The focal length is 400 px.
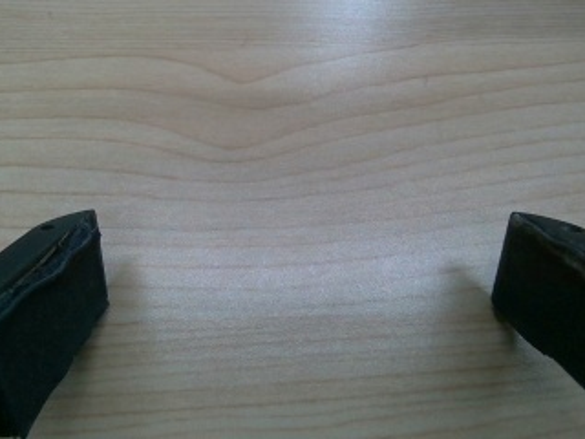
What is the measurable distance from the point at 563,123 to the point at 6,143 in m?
0.21

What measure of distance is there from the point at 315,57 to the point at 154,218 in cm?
9.4

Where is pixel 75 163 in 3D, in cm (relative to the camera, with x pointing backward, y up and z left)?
(-13.6, 2.0, 7.8)

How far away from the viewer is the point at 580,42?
7.00 inches

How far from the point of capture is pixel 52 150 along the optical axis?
138 millimetres

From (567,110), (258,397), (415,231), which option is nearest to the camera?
(258,397)

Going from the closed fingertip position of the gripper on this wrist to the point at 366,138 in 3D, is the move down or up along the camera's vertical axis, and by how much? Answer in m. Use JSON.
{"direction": "up", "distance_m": 0.038}

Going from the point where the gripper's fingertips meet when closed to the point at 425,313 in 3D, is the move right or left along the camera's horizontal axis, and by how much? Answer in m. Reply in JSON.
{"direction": "right", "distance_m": 0.040}

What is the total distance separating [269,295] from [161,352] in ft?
0.12

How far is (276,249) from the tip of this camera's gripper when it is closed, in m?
0.01

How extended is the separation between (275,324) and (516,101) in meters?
0.13

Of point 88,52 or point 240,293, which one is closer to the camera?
point 240,293

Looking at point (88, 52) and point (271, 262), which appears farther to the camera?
point (88, 52)

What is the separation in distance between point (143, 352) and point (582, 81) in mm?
192

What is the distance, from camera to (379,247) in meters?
0.13

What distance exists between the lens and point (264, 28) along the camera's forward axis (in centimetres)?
17.1

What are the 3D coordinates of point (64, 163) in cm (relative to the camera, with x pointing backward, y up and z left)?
(-13.6, 2.0, 8.2)

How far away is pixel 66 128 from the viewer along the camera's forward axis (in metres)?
0.14

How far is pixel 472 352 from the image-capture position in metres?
0.12

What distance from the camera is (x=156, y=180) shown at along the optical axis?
0.14 metres

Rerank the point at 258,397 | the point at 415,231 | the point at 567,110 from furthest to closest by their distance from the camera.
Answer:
the point at 567,110 > the point at 415,231 > the point at 258,397

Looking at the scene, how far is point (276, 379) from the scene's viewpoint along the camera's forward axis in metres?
0.11

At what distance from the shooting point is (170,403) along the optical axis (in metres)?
0.11

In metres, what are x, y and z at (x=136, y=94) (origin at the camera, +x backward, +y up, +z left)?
(-0.152, 0.049, 0.062)

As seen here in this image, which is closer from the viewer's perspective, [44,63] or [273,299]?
[273,299]

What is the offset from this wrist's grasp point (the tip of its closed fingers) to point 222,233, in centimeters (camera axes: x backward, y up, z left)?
(-1.5, 0.3, 2.3)

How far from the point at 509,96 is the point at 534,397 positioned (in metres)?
0.11
